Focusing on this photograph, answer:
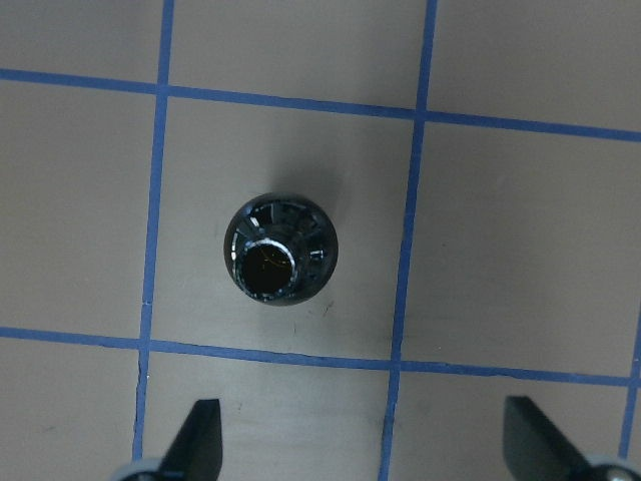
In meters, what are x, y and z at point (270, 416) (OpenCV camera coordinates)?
(-0.053, 0.173, 0.455)

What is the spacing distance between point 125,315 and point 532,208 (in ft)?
1.326

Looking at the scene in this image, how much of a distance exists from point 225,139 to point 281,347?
0.205 m

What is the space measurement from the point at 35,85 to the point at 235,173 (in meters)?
0.199

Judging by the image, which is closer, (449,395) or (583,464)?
(583,464)

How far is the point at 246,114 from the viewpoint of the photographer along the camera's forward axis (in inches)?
17.00

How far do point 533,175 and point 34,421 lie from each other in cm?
53.8

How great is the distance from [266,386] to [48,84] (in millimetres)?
348

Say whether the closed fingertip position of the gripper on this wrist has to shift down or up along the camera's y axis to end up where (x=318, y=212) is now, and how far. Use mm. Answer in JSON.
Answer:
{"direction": "up", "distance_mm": 76}

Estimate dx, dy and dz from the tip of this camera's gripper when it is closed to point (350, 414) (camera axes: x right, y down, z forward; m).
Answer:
(0.013, 0.114, 0.297)

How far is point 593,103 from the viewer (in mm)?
441

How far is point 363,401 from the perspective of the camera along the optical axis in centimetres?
45.7

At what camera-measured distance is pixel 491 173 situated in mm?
444

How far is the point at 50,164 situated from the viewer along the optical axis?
0.430m

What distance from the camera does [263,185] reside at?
1.436 ft

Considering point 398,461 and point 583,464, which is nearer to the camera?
point 583,464

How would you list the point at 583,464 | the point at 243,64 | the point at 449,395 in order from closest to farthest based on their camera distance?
the point at 583,464 → the point at 243,64 → the point at 449,395

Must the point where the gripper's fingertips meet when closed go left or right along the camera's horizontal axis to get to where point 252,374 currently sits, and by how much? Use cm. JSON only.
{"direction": "left", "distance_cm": 8.2}

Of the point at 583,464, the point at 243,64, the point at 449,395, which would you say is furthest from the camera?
the point at 449,395

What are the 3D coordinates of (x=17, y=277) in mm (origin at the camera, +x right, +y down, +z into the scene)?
(-291, 35, 437)

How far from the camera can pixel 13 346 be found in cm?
44.2

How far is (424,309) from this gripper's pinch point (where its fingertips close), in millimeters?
303

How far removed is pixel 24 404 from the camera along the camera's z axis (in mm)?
447

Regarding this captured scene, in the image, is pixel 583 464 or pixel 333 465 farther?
pixel 333 465

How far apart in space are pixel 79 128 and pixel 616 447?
0.612 m

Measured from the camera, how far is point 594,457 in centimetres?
46.9

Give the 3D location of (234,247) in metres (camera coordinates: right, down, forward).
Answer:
(-0.055, 0.004, 0.283)
